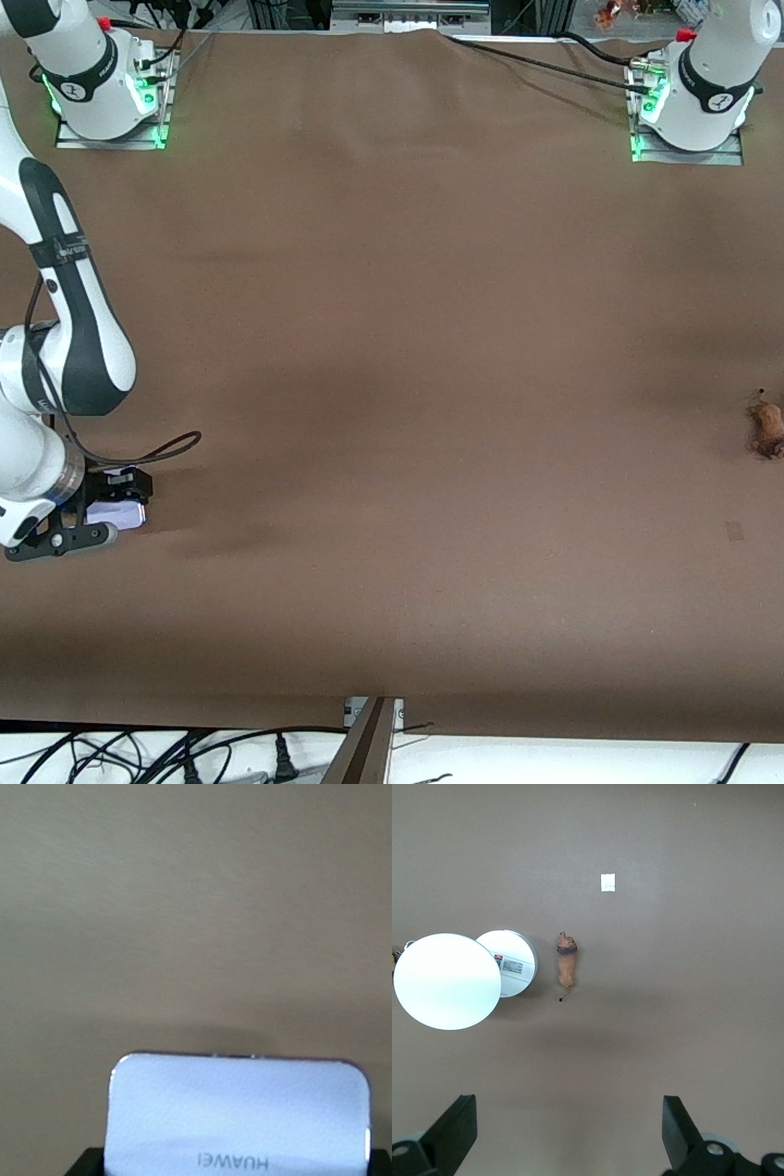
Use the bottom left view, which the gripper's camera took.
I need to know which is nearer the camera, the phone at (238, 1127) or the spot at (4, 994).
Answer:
The phone at (238, 1127)
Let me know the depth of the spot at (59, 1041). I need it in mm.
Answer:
214 millimetres
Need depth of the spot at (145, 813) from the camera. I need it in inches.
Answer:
7.9 inches
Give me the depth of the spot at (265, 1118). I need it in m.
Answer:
0.138 metres
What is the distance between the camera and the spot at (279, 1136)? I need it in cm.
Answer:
13.7 centimetres
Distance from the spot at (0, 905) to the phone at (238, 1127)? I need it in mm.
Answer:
139 millimetres
